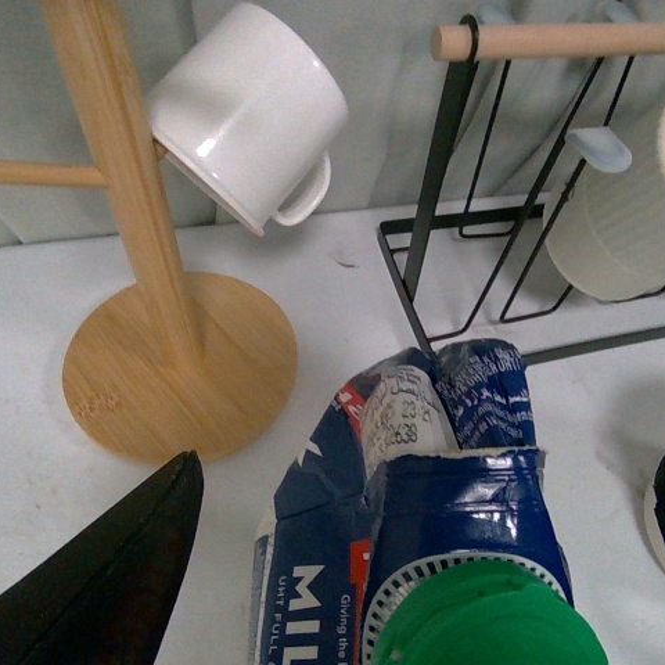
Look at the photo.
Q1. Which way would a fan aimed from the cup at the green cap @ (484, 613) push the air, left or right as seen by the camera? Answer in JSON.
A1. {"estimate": "right"}

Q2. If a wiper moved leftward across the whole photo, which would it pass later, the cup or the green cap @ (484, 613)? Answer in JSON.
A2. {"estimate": "the cup"}

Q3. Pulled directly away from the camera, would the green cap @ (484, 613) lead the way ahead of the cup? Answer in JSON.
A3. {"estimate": "no"}

